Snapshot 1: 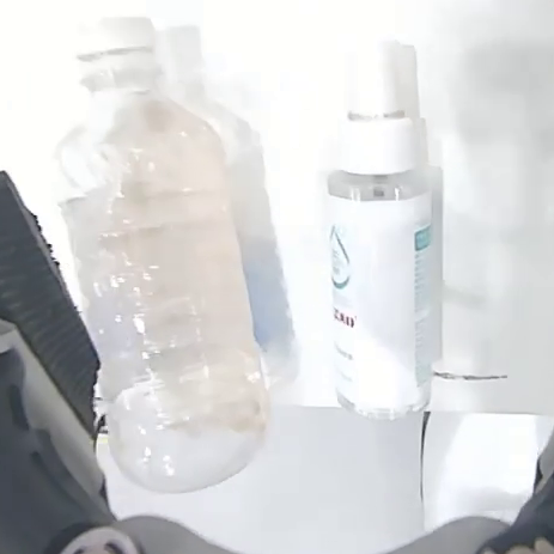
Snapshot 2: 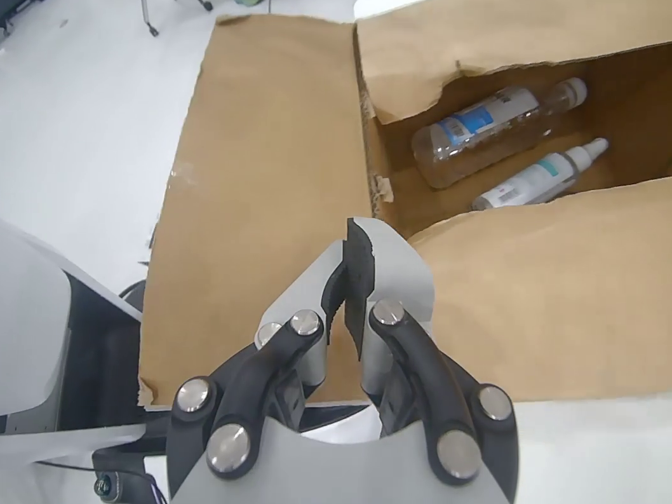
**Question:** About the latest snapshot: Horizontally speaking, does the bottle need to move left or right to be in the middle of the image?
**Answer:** left

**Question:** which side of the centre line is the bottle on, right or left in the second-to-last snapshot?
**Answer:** left

